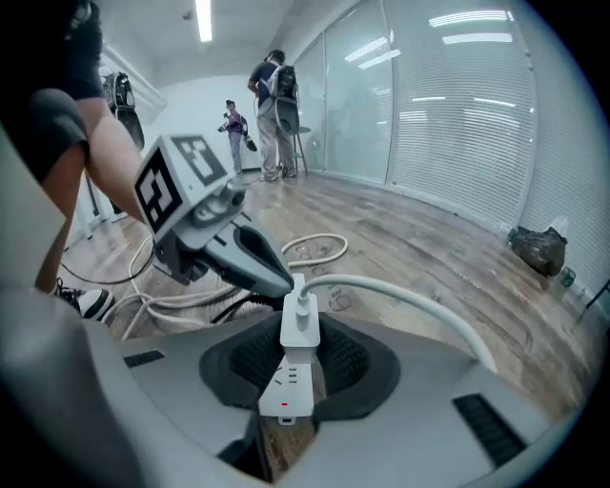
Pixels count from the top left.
Question: Of the point at x=286, y=254 and the point at x=242, y=271, which lies nearer to the camera?
Answer: The point at x=242, y=271

Question: Tell me the distance from the camera to the point at x=210, y=159.
Answer: About 0.119 metres

Question: What depth does the camera see the point at x=393, y=156 at?
Answer: About 1.061 metres

Question: what depth is the point at x=270, y=243 at
Answer: About 0.183 metres

Question: Given the point at x=399, y=267 and the point at x=386, y=172, return the one closer to the camera.
Answer: The point at x=399, y=267

Question: How far is the point at x=399, y=267 from the point at x=286, y=254?
Answer: About 0.278 metres

Question: Distance between the point at x=393, y=156 and the point at x=270, y=243 please
Answer: About 1.438 metres

